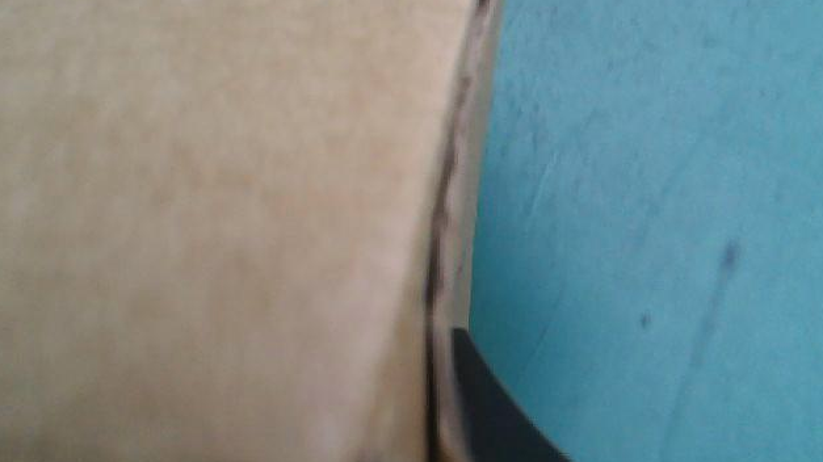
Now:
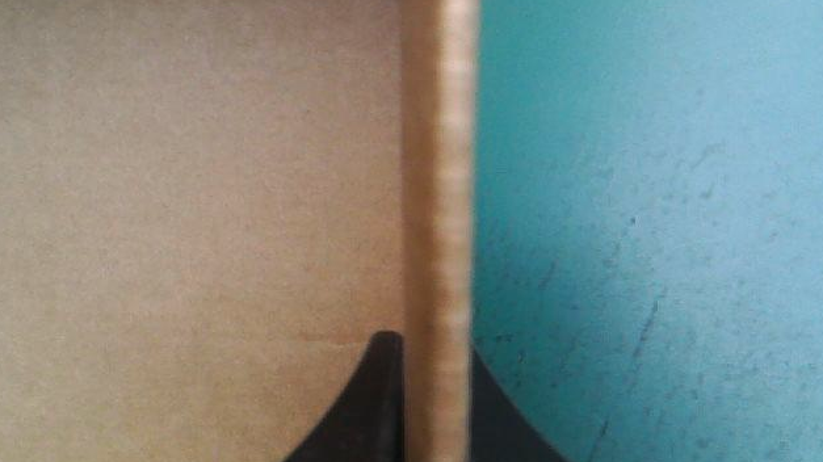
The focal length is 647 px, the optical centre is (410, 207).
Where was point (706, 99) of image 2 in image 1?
out of view
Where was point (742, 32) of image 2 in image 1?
out of view
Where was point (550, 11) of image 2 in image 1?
out of view
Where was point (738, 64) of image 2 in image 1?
out of view
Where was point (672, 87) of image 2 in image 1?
out of view
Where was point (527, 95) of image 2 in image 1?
out of view
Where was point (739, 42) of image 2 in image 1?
out of view
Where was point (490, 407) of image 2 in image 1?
on the gripper
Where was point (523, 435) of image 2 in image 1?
on the gripper
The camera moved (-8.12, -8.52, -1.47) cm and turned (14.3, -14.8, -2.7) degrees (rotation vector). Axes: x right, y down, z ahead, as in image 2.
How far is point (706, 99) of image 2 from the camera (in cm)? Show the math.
In image 1: out of view, so can't triangulate
Depth by eye ≈ 30.5 cm
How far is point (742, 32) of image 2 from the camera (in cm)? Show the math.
In image 1: out of view, so can't triangulate
Depth by eye ≈ 30.8 cm
